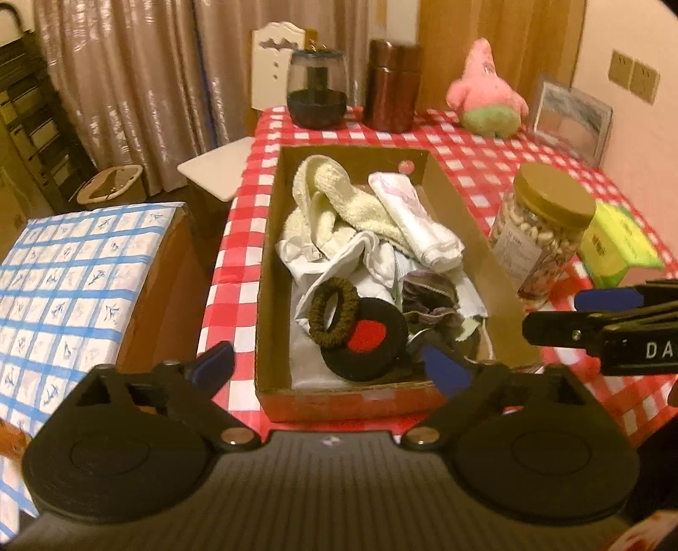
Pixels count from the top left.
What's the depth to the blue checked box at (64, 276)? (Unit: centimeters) Around 68.1 cm
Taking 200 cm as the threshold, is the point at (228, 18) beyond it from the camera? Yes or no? No
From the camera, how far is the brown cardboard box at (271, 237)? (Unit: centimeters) Around 28.8 cm
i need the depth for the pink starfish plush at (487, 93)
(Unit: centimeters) Around 53.8 cm
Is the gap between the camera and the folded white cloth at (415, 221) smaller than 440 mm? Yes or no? Yes
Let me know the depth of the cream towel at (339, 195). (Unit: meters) Around 0.281 m
